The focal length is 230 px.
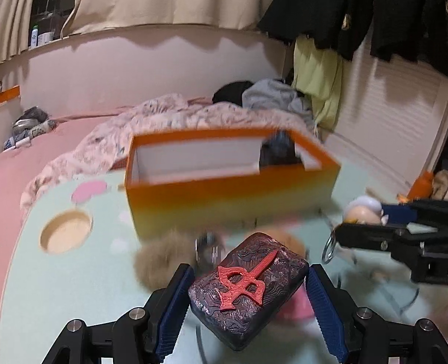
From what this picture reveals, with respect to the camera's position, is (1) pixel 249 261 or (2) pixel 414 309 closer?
(1) pixel 249 261

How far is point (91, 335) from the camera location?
6.0 centimetres

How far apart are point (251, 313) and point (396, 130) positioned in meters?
0.934

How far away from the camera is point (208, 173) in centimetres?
32.7

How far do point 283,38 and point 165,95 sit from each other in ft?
2.561

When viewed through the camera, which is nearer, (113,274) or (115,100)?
(113,274)

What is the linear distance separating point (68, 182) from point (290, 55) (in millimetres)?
1520

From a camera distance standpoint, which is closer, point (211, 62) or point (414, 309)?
point (414, 309)

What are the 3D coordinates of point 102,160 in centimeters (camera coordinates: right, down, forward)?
(-36.0, -7.3, 60.5)

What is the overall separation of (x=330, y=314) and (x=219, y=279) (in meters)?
0.051

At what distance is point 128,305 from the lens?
0.149m

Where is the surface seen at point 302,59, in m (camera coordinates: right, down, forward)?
(0.391, -0.671, 1.040)

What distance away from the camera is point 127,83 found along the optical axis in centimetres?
116.5

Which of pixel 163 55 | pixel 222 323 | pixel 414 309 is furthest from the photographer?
pixel 163 55

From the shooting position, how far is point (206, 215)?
0.216 meters

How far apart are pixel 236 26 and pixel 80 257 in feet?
4.729

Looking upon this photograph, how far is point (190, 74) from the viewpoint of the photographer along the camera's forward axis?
4.169ft

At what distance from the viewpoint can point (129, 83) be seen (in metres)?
1.170

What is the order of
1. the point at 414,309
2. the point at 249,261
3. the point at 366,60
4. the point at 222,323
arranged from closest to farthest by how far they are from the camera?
the point at 222,323
the point at 249,261
the point at 414,309
the point at 366,60

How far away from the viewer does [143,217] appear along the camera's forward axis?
0.635 ft

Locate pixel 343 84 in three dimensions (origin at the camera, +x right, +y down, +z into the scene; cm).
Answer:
(56.5, -50.8, 94.1)

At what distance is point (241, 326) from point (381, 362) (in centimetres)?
5.7

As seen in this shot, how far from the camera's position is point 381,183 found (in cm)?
35.3
